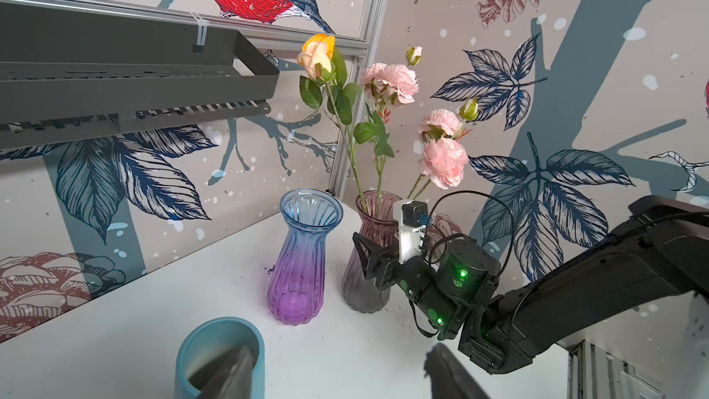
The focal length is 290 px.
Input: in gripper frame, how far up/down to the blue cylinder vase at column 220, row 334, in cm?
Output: It's 15.0 cm down in the gripper's frame.
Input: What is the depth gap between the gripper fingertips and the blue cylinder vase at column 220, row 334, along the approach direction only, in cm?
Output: Something like 12.9 cm.
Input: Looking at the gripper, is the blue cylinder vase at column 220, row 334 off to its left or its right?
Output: My answer: left.
